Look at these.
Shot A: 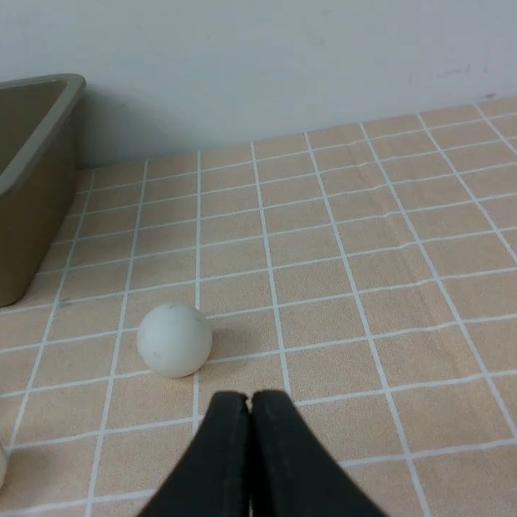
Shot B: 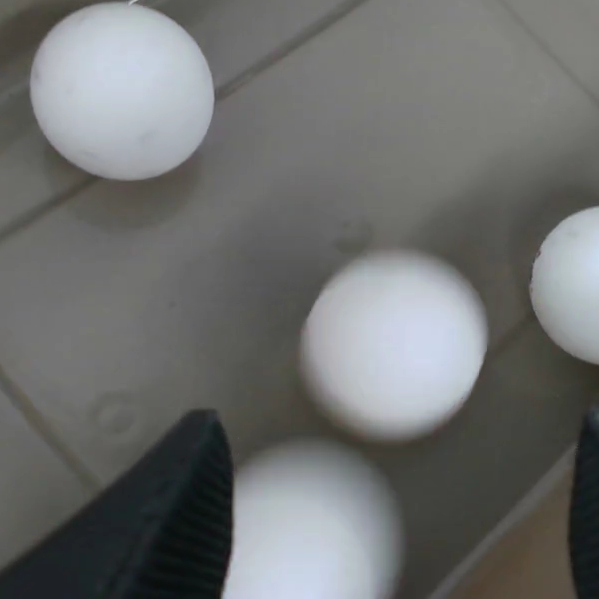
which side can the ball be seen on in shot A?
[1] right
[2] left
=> [2] left
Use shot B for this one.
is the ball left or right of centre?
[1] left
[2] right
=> [1] left
